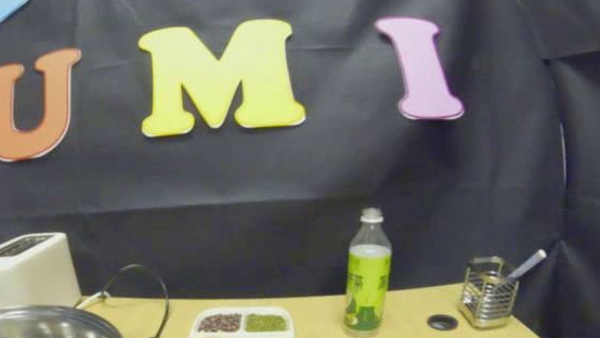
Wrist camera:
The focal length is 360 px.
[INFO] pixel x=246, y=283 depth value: 723 mm.
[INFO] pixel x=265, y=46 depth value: 768 mm.
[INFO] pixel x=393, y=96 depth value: 786 mm.
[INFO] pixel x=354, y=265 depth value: 482 mm.
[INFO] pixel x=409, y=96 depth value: 784 mm.
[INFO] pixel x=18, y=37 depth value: 601 mm.
